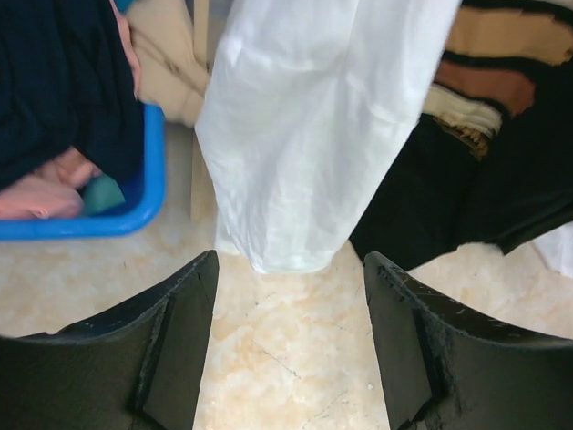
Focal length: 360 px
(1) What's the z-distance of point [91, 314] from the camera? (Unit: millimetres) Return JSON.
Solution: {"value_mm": 398}
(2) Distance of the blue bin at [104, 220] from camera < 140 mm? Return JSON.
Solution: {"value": false}
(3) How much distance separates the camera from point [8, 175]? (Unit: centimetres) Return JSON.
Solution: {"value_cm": 30.2}
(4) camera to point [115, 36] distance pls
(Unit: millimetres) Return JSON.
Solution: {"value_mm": 337}
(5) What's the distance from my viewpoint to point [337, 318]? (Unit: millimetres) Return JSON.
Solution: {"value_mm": 461}
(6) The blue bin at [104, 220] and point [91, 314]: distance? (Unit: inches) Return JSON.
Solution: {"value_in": 5.9}
